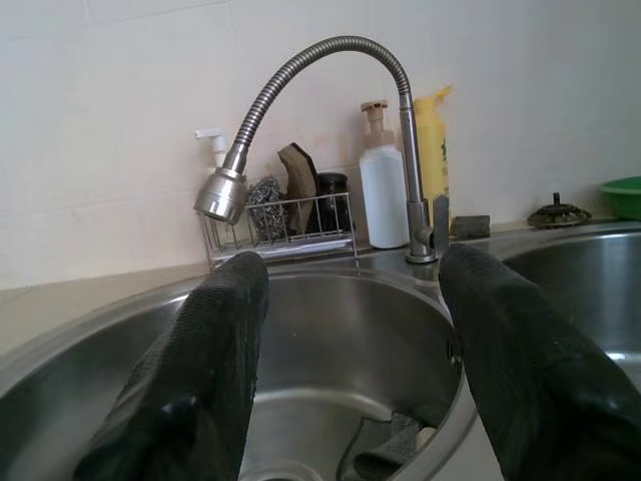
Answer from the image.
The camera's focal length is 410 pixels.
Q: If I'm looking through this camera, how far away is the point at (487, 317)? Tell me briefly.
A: Seen from the camera, the point at (487, 317) lies at a depth of 7.3 cm.
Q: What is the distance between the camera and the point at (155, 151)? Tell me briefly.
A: Seen from the camera, the point at (155, 151) lies at a depth of 56.7 cm.
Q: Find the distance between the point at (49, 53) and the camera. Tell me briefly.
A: The point at (49, 53) is at a depth of 54.5 cm.
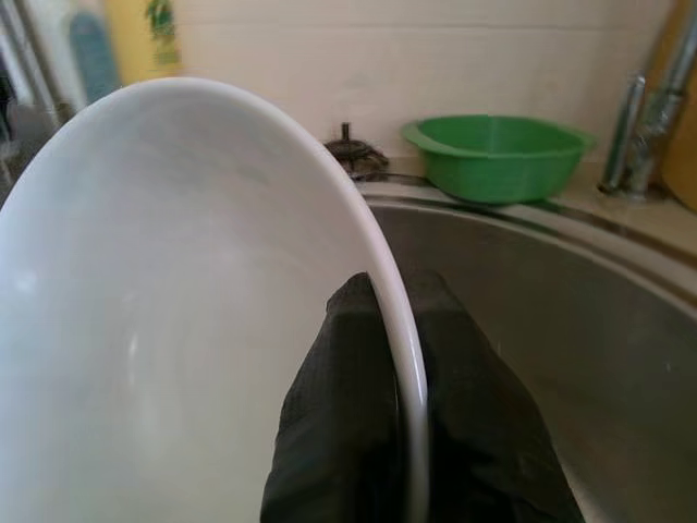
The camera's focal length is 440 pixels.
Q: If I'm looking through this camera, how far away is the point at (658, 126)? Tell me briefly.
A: Seen from the camera, the point at (658, 126) lies at a depth of 32.2 cm.
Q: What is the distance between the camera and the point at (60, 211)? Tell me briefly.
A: Seen from the camera, the point at (60, 211) lies at a depth of 12.6 cm.
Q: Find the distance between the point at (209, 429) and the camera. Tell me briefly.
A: The point at (209, 429) is at a depth of 13.1 cm.
